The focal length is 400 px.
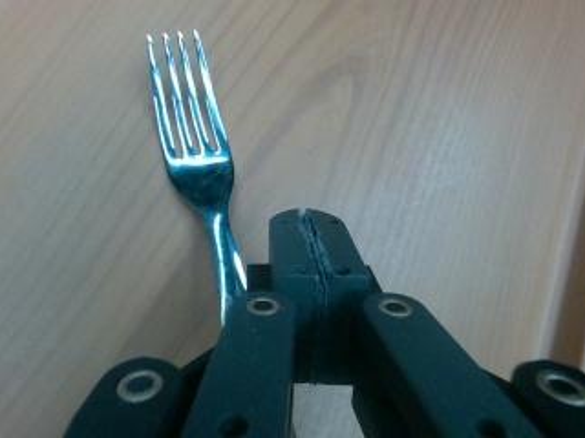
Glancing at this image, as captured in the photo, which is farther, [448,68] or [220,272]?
[448,68]

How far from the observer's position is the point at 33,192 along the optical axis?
0.421 feet

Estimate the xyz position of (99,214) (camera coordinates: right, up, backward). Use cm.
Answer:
(-6.6, 0.2, -13.1)

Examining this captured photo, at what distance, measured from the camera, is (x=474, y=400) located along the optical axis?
0.051 metres

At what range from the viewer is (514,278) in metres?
0.164

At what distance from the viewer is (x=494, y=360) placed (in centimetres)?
15.3

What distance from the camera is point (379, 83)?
171 mm

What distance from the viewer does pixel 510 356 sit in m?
0.155

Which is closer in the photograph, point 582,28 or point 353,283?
point 353,283

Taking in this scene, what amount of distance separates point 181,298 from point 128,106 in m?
0.074

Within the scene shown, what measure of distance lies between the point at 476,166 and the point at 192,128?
0.118 meters

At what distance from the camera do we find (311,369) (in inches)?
3.13

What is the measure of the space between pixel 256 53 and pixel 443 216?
0.100 meters

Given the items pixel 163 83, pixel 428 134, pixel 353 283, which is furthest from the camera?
pixel 428 134

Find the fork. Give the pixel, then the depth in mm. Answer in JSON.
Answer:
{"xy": [196, 156], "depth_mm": 143}

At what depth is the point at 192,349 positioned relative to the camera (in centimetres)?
12.8

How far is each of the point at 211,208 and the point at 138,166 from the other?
0.100 feet

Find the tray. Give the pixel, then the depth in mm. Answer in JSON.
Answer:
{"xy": [446, 137], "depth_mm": 172}

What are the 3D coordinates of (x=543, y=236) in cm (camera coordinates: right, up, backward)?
(10.5, -0.7, -17.2)
